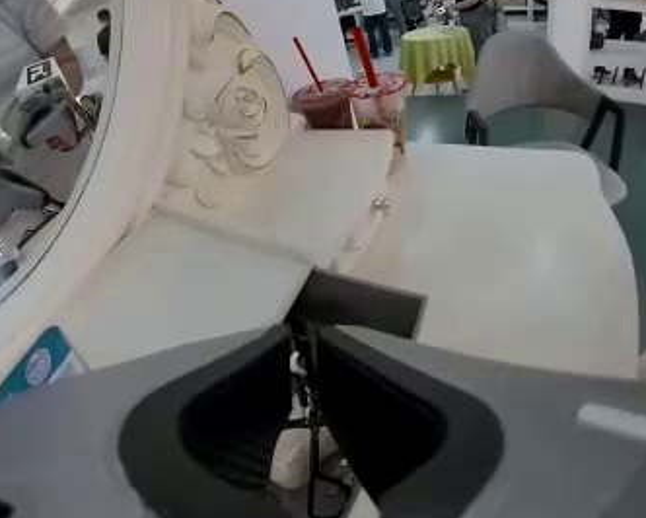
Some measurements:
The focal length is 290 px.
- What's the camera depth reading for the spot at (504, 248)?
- ~311 millimetres
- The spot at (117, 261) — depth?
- ~185 millimetres
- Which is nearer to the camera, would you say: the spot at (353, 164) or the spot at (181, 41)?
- The spot at (181, 41)
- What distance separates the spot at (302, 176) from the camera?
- ~332 millimetres
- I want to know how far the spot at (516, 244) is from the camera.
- ~310 millimetres
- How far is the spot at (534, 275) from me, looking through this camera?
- ~282 millimetres
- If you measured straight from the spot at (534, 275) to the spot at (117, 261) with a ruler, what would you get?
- ~379 millimetres
